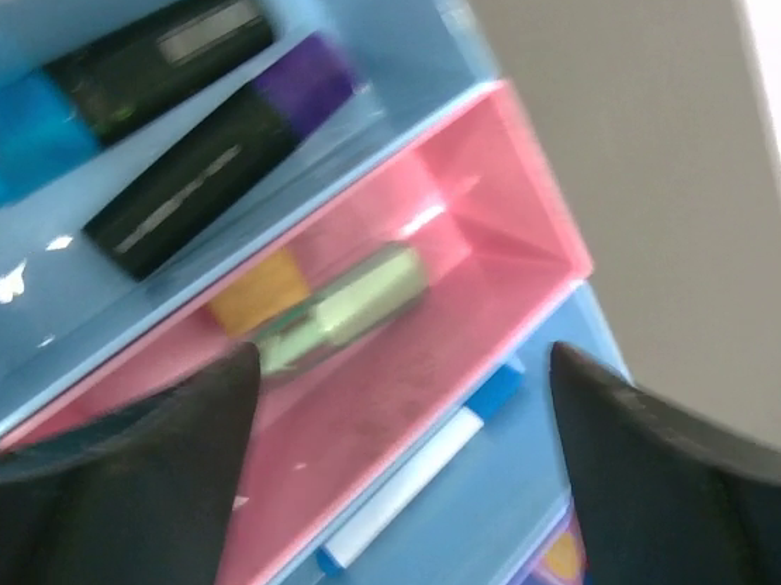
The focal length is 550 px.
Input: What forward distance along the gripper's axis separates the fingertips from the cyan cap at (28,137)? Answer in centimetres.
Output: Approx. 5.0 centimetres.
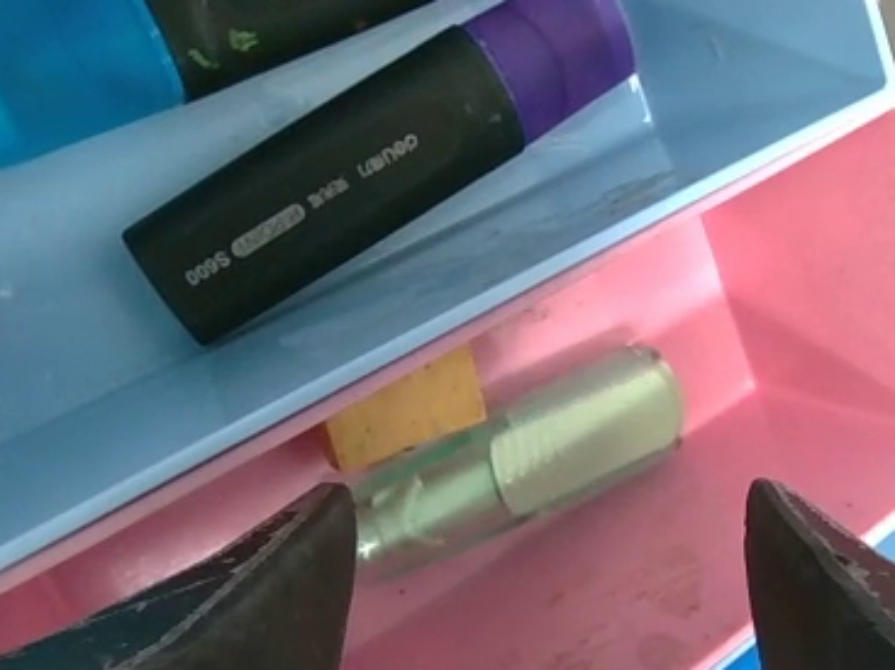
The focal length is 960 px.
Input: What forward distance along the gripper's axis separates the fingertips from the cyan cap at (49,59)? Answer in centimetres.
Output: Approx. 5.1 centimetres.
